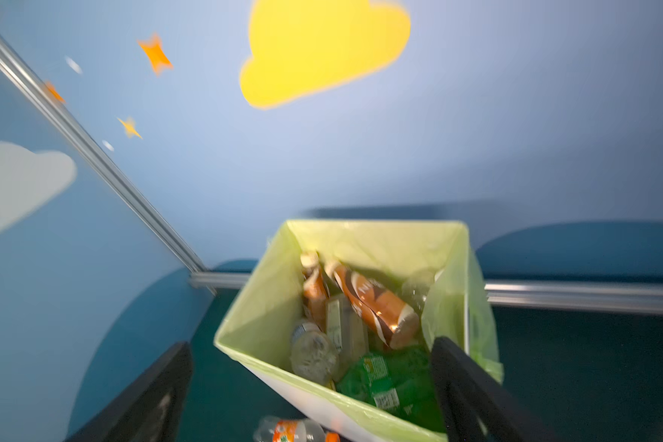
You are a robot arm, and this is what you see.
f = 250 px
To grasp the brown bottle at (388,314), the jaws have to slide right.
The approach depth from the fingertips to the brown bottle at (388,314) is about 192 millimeters.
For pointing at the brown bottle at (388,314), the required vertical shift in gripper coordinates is down.
